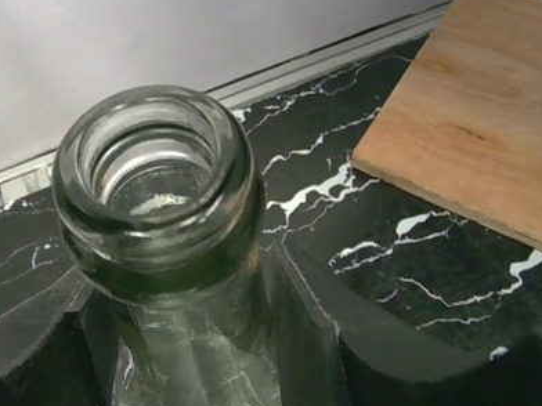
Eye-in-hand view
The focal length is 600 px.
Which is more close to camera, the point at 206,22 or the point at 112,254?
point at 112,254
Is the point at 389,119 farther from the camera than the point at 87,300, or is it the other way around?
point at 389,119
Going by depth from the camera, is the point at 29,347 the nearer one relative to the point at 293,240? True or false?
True
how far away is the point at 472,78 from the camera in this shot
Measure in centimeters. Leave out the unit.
46.6
